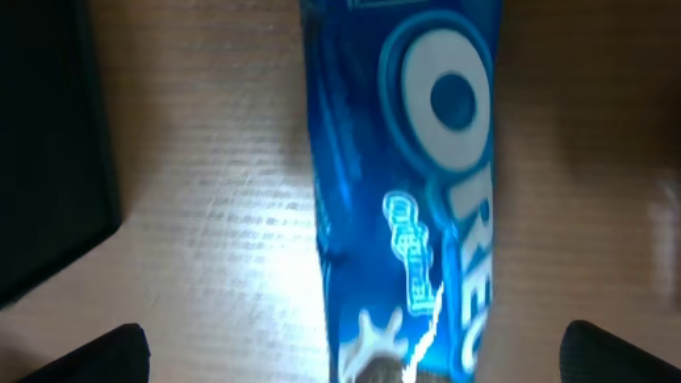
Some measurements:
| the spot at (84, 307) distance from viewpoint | 171 millimetres |
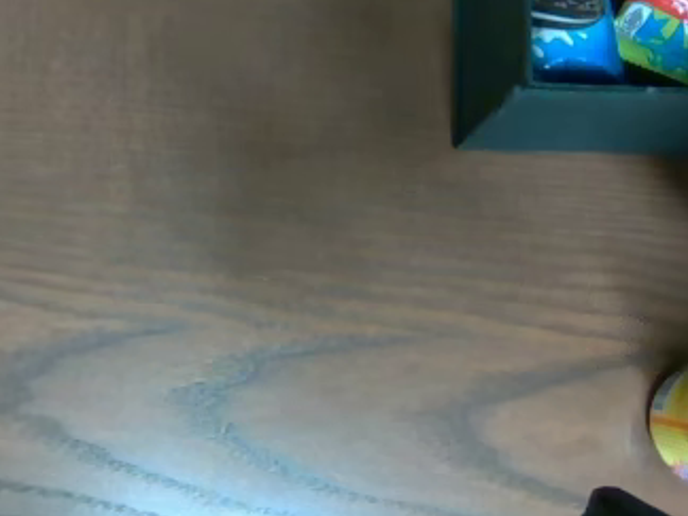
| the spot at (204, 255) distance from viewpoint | 306 millimetres |
